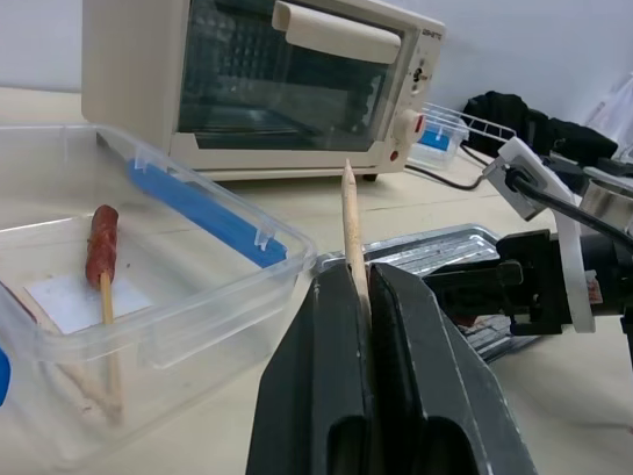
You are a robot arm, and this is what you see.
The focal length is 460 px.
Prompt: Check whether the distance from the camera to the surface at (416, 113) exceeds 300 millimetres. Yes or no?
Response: Yes

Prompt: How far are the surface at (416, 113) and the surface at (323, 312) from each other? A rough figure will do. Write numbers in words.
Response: Four hundred ninety-four millimetres

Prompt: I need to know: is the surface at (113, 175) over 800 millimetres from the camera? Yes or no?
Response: No

